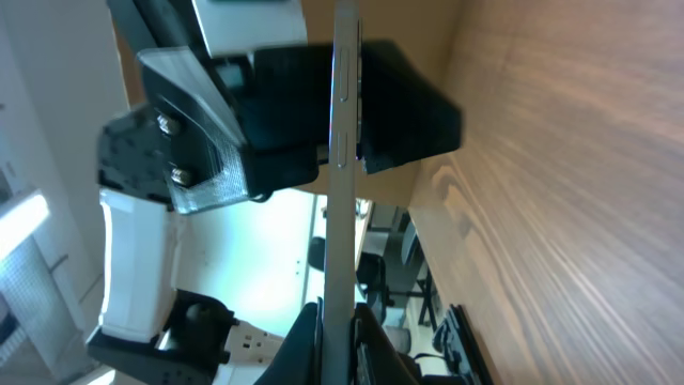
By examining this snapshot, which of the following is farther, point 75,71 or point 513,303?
point 75,71

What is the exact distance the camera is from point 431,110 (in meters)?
0.130

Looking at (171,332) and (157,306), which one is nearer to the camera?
(157,306)

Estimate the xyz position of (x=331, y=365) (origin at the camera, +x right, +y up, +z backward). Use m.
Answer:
(-0.001, -0.037, -0.074)

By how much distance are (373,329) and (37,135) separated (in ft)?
10.167

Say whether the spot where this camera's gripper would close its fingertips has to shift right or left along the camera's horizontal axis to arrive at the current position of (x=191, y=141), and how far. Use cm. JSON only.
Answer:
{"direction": "left", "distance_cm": 5.9}

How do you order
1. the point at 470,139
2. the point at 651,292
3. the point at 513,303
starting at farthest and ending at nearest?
the point at 470,139 > the point at 513,303 > the point at 651,292

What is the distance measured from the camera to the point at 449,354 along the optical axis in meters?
0.532

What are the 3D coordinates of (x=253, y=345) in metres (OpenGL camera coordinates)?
(-0.097, -0.176, -0.393)

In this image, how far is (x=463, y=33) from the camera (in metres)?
0.680

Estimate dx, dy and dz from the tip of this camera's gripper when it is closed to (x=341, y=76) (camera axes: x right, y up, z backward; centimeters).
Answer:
(0.1, 6.8, -0.4)

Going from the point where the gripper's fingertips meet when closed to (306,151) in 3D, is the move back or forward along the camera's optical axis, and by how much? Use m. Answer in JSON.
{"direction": "forward", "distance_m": 0.080}

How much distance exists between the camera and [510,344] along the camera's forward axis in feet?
1.415

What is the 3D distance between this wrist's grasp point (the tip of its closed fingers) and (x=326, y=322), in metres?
0.019

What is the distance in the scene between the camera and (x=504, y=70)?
1.686 feet

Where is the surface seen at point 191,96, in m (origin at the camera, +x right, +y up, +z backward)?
(-0.051, 0.033, -0.119)

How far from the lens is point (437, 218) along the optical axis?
0.722 metres

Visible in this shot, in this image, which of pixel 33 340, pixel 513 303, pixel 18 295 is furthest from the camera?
pixel 33 340

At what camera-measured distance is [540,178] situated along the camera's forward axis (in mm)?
408

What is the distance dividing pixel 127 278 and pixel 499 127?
0.503m

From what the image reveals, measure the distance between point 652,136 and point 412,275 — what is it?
243.0 cm

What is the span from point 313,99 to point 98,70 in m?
3.075

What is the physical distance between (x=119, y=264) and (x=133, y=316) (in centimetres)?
6.4

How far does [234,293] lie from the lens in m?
3.398

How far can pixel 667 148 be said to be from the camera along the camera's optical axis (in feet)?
0.865

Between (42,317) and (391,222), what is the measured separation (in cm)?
275.3

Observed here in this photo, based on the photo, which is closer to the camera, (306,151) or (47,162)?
(306,151)
